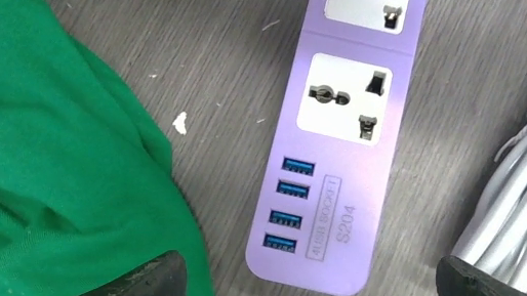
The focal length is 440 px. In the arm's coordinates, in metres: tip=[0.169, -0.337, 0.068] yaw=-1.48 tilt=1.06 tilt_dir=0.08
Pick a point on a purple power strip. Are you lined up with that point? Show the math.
Purple power strip: at (310, 248)
Where the gripper would land if it went straight down: (309, 266)
Offset right in the image ≈ 0.001 m
Offset up in the image ≈ 0.007 m
Image right, in the arm's axes = (cos(yaw), sin(yaw)) = (cos(-1.48), sin(-1.48)) = (0.091, -0.996)
Image up, in the arm's axes = (-sin(yaw), cos(yaw)) = (0.996, 0.091)
Move = offset right × image right + offset up × image up = 0.001 × (0.091, -0.996) + 0.007 × (0.996, 0.091) = (0.007, 0.000) m
Goal = tip + move = (0.169, -0.337) + (0.007, 0.000) = (0.176, -0.337) m
Length of the move = √(0.007² + 0.000²) = 0.007 m
Lined up (within 0.02 m)? 0.007 < 0.02, so yes
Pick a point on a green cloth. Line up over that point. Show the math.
Green cloth: at (35, 204)
Where the gripper would land if it went straight down: (309, 266)
Offset right in the image ≈ -0.104 m
Offset up in the image ≈ 0.024 m
Image right, in the arm's axes = (cos(yaw), sin(yaw)) = (cos(-1.48), sin(-1.48)) = (0.091, -0.996)
Image up, in the arm's axes = (-sin(yaw), cos(yaw)) = (0.996, 0.091)
Move = offset right × image right + offset up × image up = -0.104 × (0.091, -0.996) + 0.024 × (0.996, 0.091) = (0.014, 0.106) m
Goal = tip + move = (0.169, -0.337) + (0.014, 0.106) = (0.183, -0.231) m
Length of the move = √(0.014² + 0.106²) = 0.107 m
Already lined up (within 0.02 m)? 0.107 ≥ 0.02, so no
